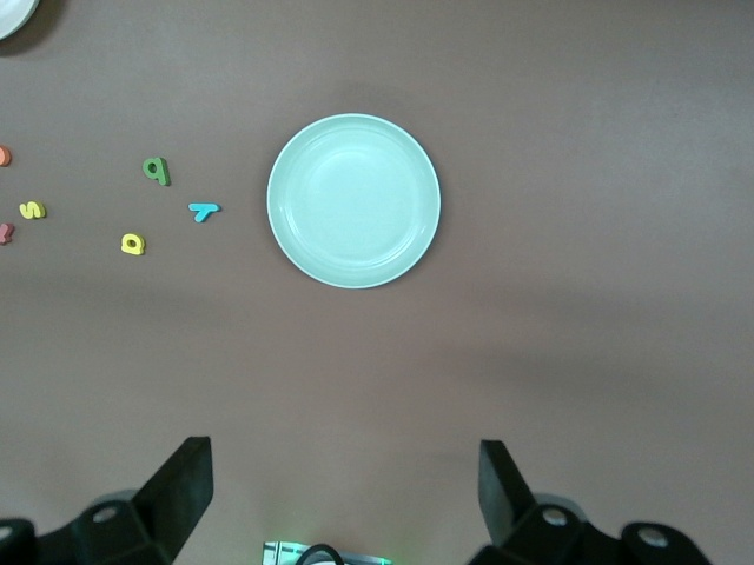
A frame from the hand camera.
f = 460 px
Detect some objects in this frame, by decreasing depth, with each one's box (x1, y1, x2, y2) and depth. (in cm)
- yellow letter: [121, 233, 145, 255], 57.2 cm
- yellow letter: [19, 201, 46, 219], 55.4 cm
- turquoise plate: [267, 114, 441, 288], 54.1 cm

